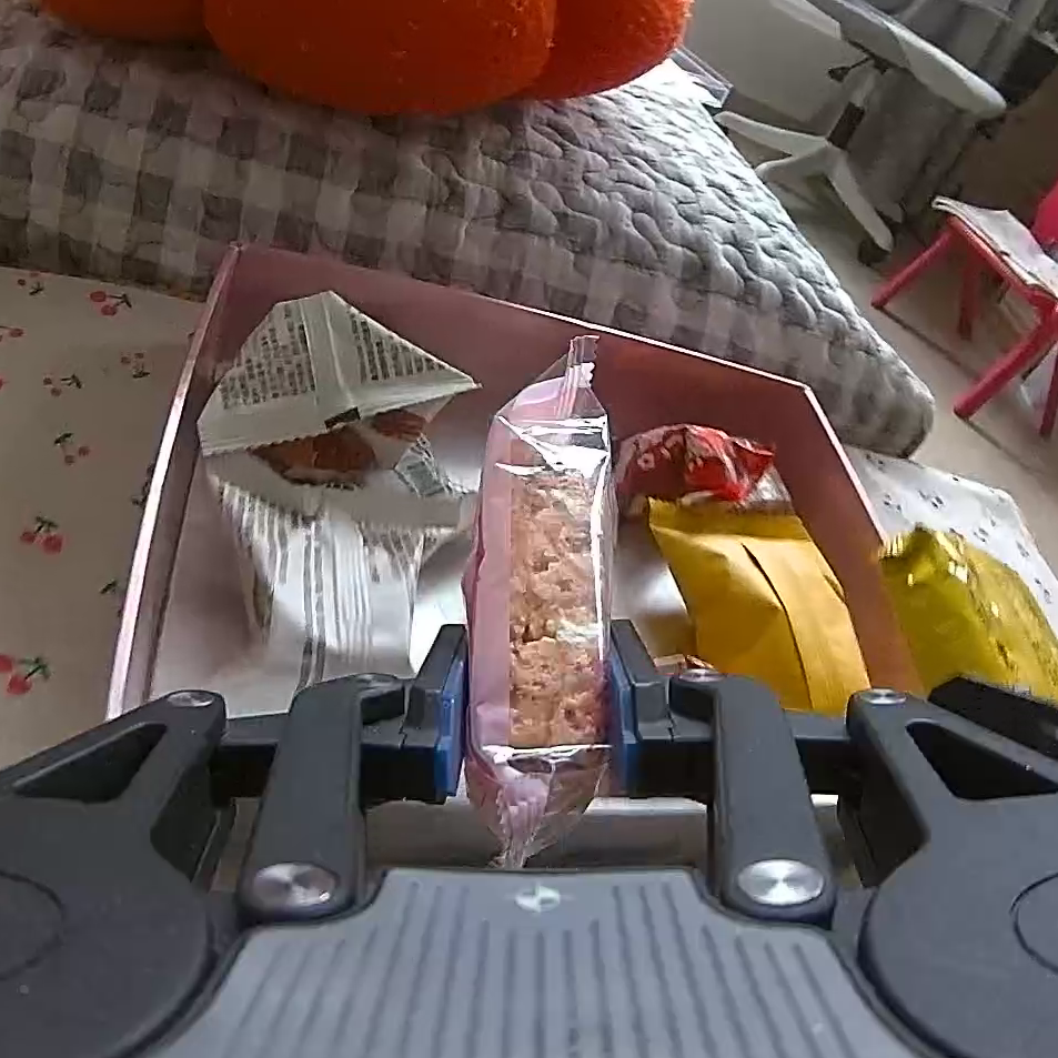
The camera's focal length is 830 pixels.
Which direction, right or left, must x grow across the image so that the small yellow packet located at column 759, row 590 gets a smaller x than the pink snack pack located at column 543, row 535? Answer: Left
Would the lens need a shorter focus distance for the small yellow packet located at column 759, row 590 than for the pink snack pack located at column 543, row 535? Answer: No
Which should a helper touch first if told to work through the objects from right to left in this photo, the pink snack pack located at column 543, row 535 or the small yellow packet located at column 759, row 590? Answer: The small yellow packet
Were the two exactly the same model, which would appear tinier in this gripper's view, the small yellow packet located at column 759, row 590 or the pink snack pack located at column 543, row 535? Answer: The small yellow packet
